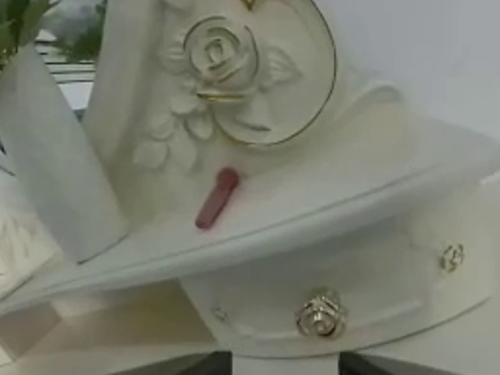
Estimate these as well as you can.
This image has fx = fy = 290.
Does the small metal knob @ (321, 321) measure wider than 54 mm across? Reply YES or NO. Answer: NO.
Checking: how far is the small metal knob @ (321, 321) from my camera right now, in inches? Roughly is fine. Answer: Close to 6 in.
